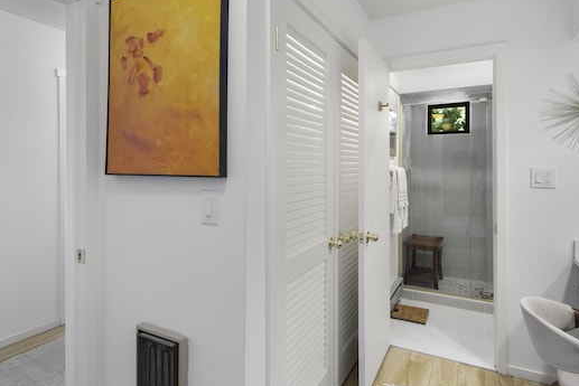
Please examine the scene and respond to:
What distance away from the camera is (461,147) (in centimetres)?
383

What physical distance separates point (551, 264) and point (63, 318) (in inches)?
140

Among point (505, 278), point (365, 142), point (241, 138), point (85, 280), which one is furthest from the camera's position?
point (505, 278)

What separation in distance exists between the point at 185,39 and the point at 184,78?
14 cm

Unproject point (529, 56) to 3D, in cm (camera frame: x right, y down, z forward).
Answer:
(147, -84, 228)

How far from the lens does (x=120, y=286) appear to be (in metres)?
1.50

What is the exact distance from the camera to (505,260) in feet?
7.76

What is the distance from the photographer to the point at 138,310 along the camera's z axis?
1.45 metres

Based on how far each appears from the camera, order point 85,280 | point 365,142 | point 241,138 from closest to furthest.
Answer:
point 241,138
point 85,280
point 365,142

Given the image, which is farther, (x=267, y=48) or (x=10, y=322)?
(x=10, y=322)

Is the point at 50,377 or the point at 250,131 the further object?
the point at 50,377

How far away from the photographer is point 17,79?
2592 millimetres

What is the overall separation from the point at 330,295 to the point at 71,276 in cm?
127

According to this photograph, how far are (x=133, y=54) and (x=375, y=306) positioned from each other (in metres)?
1.85

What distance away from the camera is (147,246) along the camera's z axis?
1.41 metres

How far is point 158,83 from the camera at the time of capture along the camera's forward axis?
1.33 m

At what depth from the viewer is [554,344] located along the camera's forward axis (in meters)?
1.48

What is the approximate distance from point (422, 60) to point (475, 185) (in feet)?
5.81

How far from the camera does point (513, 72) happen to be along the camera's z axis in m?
2.31

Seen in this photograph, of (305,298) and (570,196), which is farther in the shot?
(570,196)

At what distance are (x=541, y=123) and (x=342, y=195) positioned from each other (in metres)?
1.31

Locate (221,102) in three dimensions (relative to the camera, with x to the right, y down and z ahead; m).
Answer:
(-0.23, -0.30, 1.18)

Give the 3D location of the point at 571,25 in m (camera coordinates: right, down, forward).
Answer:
(1.65, -0.98, 2.17)
